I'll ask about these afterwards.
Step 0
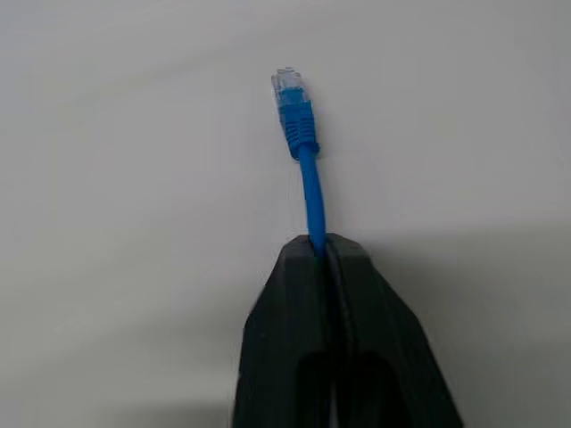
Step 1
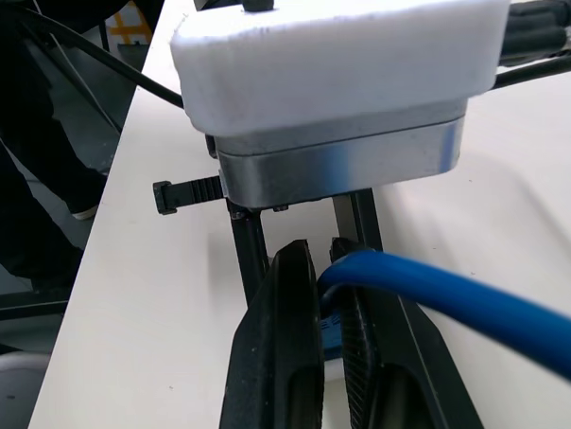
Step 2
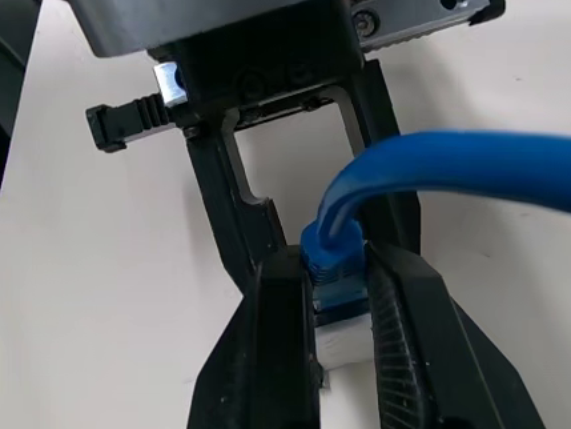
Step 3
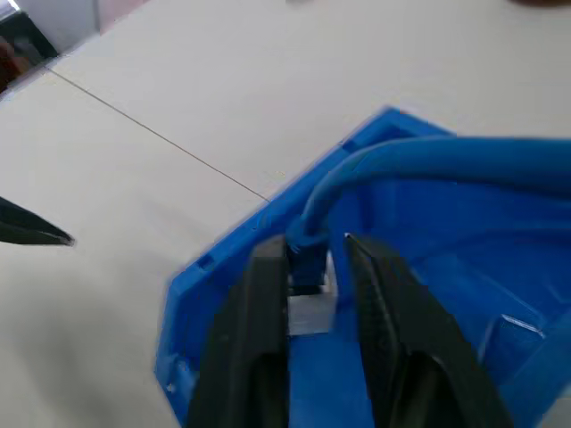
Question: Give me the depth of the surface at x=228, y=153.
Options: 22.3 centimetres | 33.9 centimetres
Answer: 33.9 centimetres

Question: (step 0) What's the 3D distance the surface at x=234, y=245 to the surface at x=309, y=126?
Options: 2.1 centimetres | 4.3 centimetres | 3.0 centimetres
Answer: 4.3 centimetres

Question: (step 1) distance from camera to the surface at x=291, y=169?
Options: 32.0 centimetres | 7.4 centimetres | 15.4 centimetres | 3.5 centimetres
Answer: 7.4 centimetres

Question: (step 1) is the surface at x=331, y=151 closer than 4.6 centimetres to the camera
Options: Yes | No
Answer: No

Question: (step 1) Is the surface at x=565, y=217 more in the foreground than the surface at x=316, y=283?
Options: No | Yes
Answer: No

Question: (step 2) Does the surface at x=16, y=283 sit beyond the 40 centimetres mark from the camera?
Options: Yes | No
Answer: No

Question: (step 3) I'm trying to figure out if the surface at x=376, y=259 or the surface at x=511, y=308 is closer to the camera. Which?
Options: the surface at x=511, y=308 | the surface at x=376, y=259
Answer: the surface at x=376, y=259

